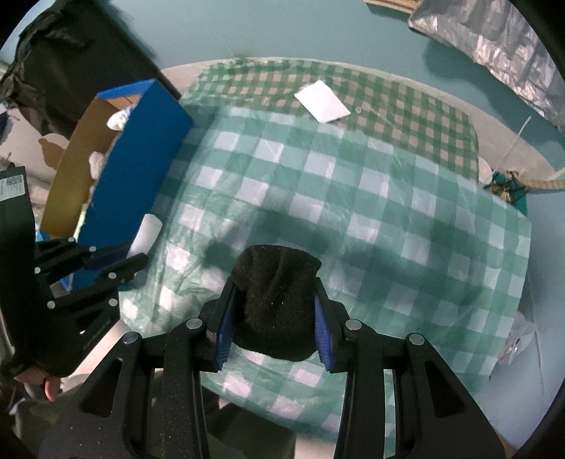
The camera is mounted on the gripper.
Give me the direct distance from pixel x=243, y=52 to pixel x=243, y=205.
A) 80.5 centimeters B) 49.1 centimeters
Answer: A)
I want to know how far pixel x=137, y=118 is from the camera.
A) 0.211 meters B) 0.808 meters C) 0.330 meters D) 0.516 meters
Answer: A)
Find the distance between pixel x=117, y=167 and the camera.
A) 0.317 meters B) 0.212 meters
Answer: B)
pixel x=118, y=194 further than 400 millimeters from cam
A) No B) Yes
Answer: A)
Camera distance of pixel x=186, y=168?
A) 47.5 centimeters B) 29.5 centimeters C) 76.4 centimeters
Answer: B)
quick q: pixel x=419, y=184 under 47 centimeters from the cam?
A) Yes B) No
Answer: A)
